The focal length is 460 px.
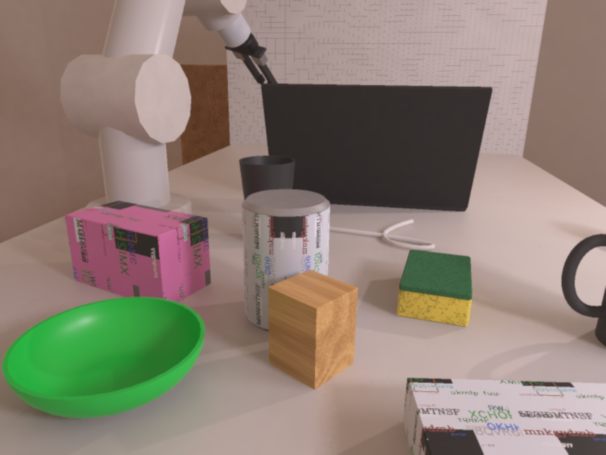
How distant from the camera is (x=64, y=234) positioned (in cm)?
62.9

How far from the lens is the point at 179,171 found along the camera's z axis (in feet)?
3.459

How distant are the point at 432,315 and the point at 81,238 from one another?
0.347 m

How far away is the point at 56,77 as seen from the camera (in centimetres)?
254.4

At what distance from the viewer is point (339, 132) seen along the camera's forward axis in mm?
709

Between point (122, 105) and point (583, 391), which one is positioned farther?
point (122, 105)

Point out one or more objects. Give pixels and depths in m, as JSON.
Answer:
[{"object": "laptop", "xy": [379, 141], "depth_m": 0.707}, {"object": "can", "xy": [281, 243], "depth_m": 0.365}, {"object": "bowl", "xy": [104, 356], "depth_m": 0.352}]

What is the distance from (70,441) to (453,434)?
8.66 inches

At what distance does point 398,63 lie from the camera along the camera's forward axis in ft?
4.344

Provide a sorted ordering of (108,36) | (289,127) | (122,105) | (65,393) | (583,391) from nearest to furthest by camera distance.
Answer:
(583,391)
(65,393)
(122,105)
(108,36)
(289,127)

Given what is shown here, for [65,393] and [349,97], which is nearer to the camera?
[65,393]

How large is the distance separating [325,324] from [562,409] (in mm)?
146

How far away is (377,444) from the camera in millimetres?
277

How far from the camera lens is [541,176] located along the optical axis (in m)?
1.048

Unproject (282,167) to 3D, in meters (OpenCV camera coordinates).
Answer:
(-0.025, -0.071, 0.557)

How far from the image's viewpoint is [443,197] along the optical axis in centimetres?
75.1

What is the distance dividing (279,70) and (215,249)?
948mm

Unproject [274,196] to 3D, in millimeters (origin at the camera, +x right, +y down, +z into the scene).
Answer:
(-24, -26, 396)
